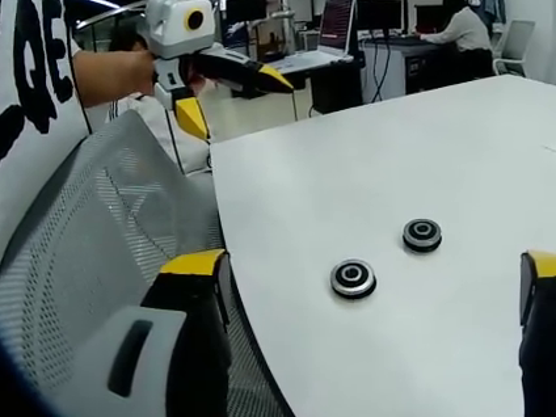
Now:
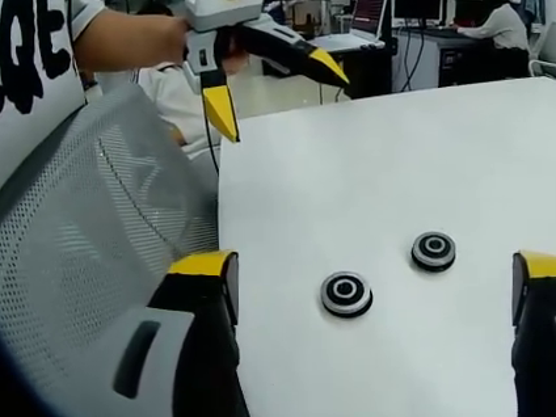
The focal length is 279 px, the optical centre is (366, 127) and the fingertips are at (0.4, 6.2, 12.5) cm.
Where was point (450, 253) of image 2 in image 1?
[436, 235]
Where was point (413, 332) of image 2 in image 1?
[415, 304]
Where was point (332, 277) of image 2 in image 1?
[340, 264]
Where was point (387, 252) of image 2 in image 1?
[380, 239]
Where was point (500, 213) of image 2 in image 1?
[477, 199]
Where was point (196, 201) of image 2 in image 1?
[200, 217]
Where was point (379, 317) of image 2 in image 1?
[383, 297]
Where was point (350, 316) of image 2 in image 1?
[358, 297]
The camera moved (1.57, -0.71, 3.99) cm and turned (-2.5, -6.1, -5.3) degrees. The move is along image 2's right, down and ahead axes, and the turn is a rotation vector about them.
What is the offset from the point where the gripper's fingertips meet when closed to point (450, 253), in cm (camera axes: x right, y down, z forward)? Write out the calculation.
Same point in image 1: (436, 235)
Lens distortion: too large to triangulate
Depth by eye ≈ 23.2 cm
Right of the camera ≈ 7.8 cm
Down from the camera ≈ 11.7 cm
From the fingertips = (right, down, depth) - fingertips = (7.8, 11.7, 23.2) - (0.4, 6.2, 12.5) = (7.4, 5.5, 10.7) cm
Between the fingers? no
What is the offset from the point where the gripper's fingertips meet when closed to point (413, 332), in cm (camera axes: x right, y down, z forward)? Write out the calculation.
Same point in image 1: (415, 304)
Lens distortion: too large to triangulate
Depth by eye ≈ 17.4 cm
Right of the camera ≈ 3.7 cm
Down from the camera ≈ 16.2 cm
From the fingertips = (right, down, depth) - fingertips = (3.7, 16.2, 17.4) - (0.4, 6.2, 12.5) = (3.3, 10.0, 4.9) cm
Between the fingers? no
